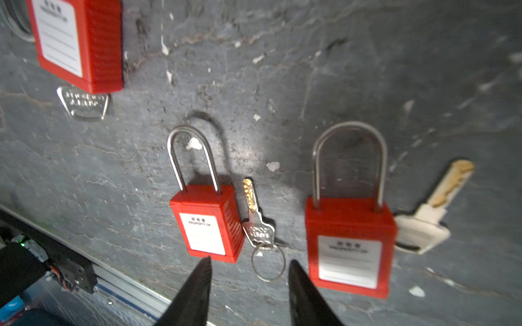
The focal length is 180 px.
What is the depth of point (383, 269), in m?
0.087
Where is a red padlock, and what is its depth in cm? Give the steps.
Location: (350, 226)
Endpoints: (342, 290), (363, 123)
Span in pixels = sqrt((363 - 342)^2 + (290 - 123)^2) = 168 px
True span ≈ 8.4 cm
Distance = focal length * true span / span in pixels = 180 * 8.4 / 168 = 9.0 cm
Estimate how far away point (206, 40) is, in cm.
9.0
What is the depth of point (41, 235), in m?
0.264
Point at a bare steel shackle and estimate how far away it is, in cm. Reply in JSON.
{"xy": [357, 126], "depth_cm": 8.4}
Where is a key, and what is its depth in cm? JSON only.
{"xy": [423, 232], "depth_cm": 9.3}
